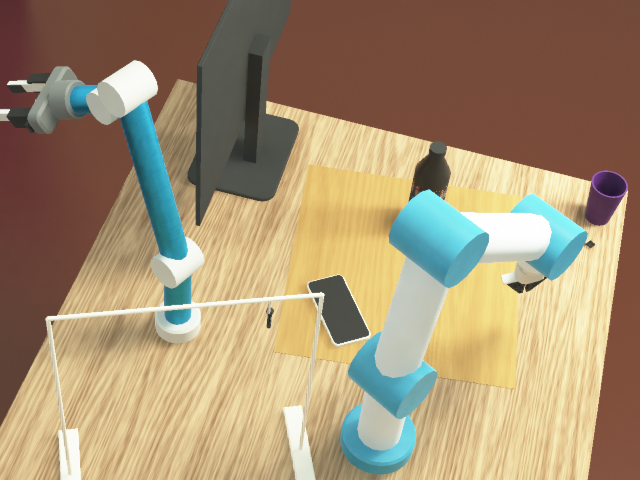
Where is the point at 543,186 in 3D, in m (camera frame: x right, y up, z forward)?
(0.430, 0.103, 2.379)

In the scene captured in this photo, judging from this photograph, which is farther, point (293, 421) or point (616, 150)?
point (616, 150)

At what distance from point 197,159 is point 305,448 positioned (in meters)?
0.489

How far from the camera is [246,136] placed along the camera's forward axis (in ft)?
7.519

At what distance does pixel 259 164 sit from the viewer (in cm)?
233.9

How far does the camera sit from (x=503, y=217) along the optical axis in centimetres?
172.1

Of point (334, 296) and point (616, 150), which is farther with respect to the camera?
point (616, 150)

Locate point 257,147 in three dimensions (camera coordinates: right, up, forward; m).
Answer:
(-0.117, 0.173, 2.315)

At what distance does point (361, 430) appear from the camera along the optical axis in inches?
75.93

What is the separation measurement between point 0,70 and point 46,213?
1.979 feet

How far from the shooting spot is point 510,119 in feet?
12.559

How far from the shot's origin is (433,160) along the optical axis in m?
2.149

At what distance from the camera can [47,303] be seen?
10.622ft

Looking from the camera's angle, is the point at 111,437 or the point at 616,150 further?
the point at 616,150

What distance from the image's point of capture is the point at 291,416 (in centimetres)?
198.9

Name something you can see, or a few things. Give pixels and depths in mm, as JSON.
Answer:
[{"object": "phone", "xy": [339, 311], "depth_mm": 2135}, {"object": "cup", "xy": [604, 196], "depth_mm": 2252}]

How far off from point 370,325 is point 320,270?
5.67 inches

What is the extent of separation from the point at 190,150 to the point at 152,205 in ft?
1.667
